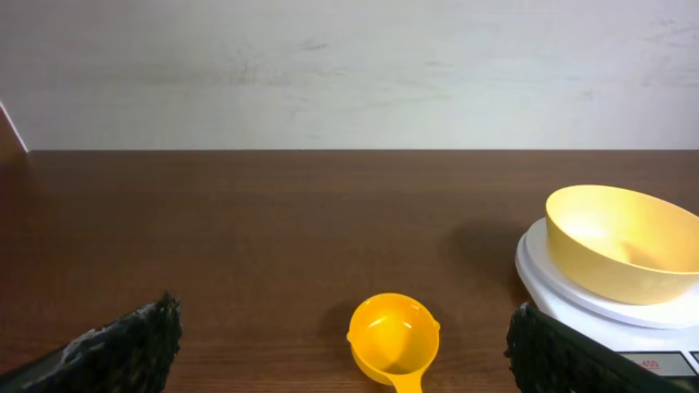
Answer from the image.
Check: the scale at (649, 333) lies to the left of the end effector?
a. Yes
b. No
b

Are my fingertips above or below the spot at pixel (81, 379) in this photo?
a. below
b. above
b

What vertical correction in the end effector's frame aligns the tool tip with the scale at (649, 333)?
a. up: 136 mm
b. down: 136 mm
b

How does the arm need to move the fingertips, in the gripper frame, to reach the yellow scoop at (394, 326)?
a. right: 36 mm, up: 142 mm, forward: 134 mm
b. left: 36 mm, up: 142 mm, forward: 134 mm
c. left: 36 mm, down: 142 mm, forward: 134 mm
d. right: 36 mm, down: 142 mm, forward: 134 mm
d

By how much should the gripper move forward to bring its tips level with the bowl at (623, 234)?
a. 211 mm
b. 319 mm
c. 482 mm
a

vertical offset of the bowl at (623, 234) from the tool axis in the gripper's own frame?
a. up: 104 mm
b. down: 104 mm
b

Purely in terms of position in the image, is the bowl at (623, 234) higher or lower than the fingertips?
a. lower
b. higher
b

